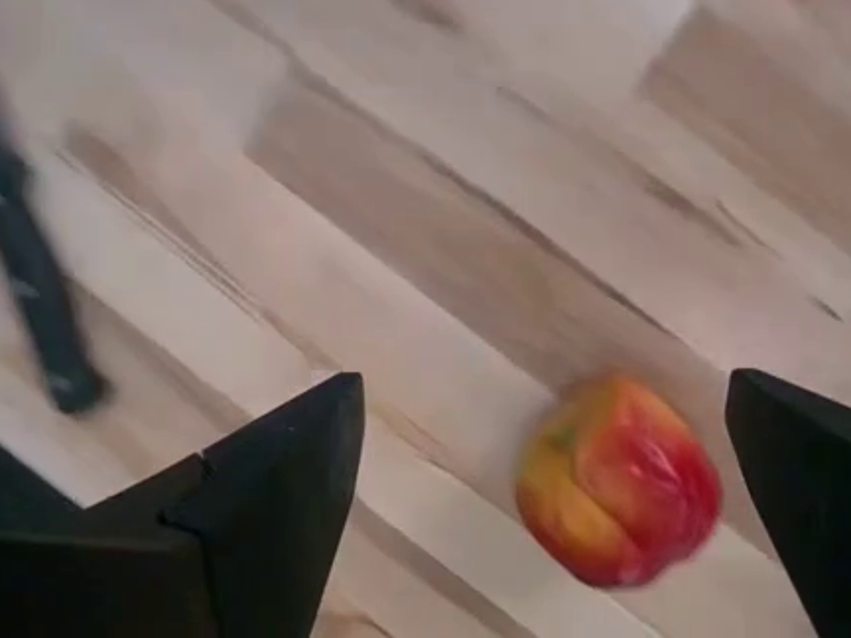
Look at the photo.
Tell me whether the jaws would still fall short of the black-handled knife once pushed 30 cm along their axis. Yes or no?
no
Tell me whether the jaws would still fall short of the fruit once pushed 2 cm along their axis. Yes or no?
yes
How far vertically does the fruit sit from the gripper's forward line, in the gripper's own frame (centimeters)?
down 6.2 cm
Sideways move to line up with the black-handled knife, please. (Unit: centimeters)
left 20.6 cm
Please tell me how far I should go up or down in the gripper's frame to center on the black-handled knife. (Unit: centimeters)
up 0.9 cm
